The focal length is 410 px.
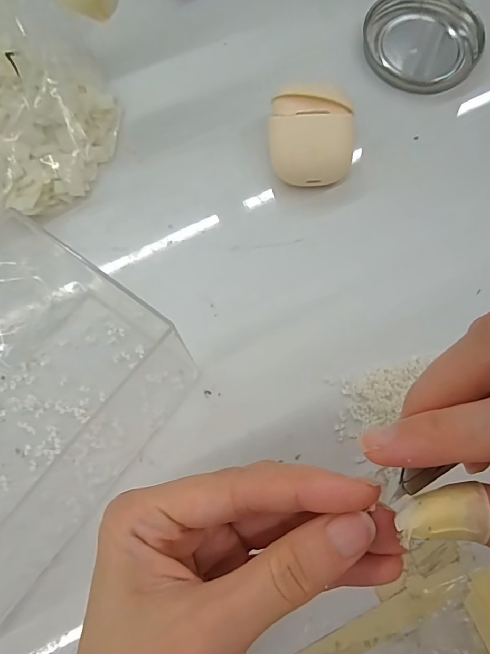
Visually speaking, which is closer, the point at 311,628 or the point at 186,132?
the point at 311,628

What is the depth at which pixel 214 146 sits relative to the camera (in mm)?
286

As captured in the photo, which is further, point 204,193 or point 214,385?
point 204,193

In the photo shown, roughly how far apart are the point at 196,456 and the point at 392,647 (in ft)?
0.444

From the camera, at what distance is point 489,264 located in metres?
0.243

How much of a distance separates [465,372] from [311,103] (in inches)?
8.00

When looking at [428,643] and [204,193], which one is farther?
[204,193]

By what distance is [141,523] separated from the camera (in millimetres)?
118

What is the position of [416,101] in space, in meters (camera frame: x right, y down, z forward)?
(0.114, -0.145, 0.282)

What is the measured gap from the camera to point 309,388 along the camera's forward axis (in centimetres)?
22.4

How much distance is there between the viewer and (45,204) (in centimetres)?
26.9

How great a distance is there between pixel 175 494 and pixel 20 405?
143 millimetres

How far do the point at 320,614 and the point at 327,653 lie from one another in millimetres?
17

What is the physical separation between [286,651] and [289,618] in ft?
0.045

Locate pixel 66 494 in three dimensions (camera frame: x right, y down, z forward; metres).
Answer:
(-0.090, 0.086, 0.209)

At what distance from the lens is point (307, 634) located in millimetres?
179

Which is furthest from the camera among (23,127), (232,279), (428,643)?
(23,127)

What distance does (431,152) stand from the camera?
0.882 feet

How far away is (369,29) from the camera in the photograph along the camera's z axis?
297 millimetres

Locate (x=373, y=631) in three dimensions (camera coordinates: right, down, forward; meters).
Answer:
(0.062, 0.149, 0.176)

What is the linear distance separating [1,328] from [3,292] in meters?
0.019

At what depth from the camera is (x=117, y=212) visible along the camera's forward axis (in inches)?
10.82

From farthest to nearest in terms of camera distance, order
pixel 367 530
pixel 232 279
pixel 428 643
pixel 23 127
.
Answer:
pixel 23 127 → pixel 232 279 → pixel 428 643 → pixel 367 530
